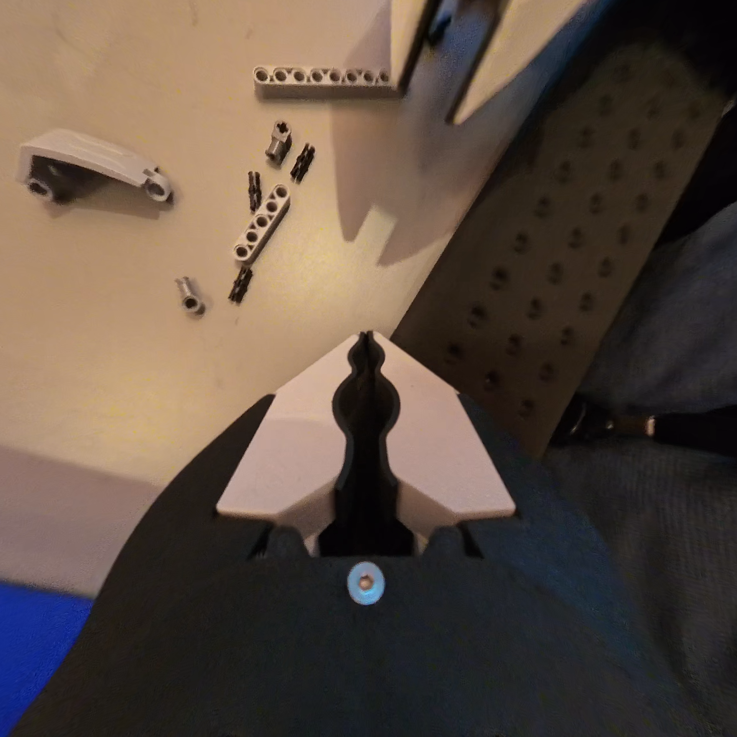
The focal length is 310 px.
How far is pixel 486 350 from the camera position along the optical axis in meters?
0.146

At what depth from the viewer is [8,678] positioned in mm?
90

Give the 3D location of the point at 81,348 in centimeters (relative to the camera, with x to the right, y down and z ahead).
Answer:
(-11.8, -0.8, 12.7)

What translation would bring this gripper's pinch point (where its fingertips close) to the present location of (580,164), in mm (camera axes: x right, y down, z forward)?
(106, -87, 4)

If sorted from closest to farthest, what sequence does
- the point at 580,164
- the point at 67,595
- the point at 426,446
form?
the point at 426,446, the point at 67,595, the point at 580,164

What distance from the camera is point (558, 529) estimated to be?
6.0cm

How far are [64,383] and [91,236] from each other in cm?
6.1

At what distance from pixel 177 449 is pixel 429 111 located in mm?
205

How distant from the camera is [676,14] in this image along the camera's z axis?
0.546ft

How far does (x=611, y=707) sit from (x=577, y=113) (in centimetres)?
21.9

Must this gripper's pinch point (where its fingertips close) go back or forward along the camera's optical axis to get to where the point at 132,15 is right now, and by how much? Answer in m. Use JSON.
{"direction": "back", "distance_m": 0.023}

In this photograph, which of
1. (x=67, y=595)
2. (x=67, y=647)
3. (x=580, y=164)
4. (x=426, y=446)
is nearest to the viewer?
(x=426, y=446)

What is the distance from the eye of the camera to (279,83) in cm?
13.5

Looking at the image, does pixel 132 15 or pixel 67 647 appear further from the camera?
pixel 132 15

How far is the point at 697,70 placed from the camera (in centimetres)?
17.0

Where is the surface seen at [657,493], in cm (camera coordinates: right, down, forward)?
(11.9, 5.1, 12.7)

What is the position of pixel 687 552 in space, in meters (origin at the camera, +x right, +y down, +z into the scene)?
(0.120, 0.070, 0.117)

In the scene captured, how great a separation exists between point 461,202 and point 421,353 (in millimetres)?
88

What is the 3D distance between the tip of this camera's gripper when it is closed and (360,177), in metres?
0.079

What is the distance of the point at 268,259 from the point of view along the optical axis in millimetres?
144

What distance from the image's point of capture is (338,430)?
0.082 meters

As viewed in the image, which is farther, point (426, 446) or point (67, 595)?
point (67, 595)

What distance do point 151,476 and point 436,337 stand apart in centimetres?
13.9

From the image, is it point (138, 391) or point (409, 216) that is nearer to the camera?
point (138, 391)

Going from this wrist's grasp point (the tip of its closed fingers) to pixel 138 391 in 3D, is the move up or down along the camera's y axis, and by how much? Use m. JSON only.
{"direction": "down", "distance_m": 0.025}

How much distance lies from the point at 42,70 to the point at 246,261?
0.104 meters

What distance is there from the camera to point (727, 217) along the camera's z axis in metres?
0.145
